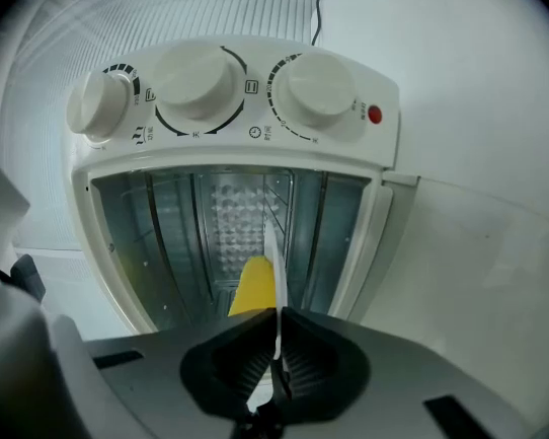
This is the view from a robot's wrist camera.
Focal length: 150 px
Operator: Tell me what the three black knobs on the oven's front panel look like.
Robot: The three knobs are white, not black, and are round.
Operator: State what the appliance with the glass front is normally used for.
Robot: It is normally used for toasting, baking or heating food.
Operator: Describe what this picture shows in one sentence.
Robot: A gripper with black fingers is in front of a white toaster oven with three knobs, with a yellow object and a thin whitish piece near the fingers.
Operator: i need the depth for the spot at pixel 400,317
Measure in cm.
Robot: 9.6 centimetres
